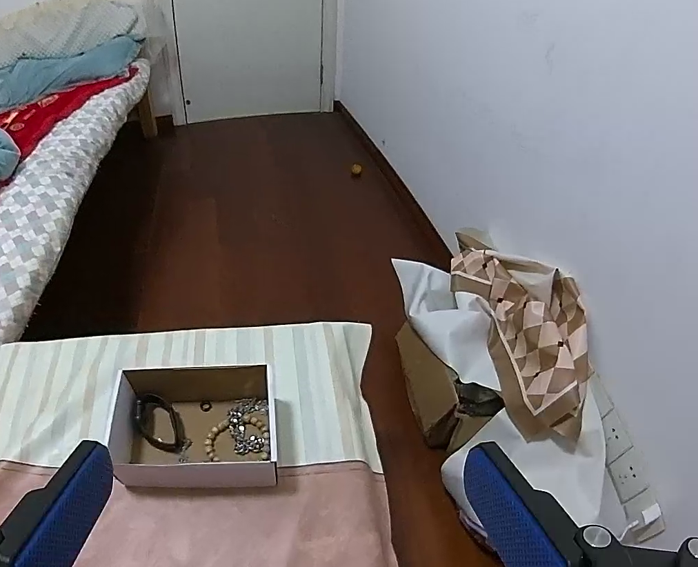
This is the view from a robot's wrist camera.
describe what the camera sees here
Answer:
A bedroom with a dark wood floor, a bed on the left, an open box of jewelry on a cloth-covered surface in front, and a cardboard box draped with white and checkered material by the right wall.
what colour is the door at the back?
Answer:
white
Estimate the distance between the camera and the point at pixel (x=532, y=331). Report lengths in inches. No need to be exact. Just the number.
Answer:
32
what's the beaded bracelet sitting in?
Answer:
an open box
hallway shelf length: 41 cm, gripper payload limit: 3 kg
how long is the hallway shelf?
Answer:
41 cm
